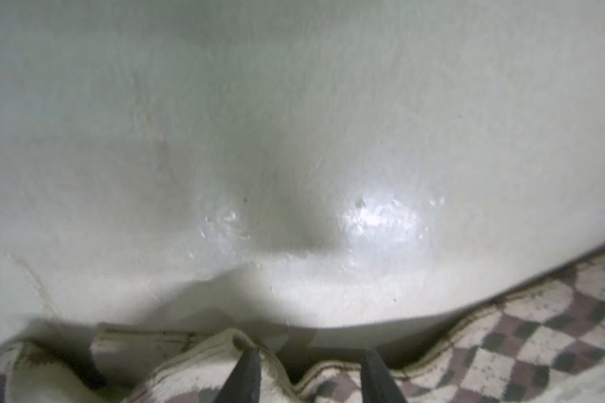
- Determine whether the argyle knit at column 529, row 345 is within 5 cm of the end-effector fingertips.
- no
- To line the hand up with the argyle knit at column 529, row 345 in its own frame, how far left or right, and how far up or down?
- 10.9 cm right; 3.1 cm down
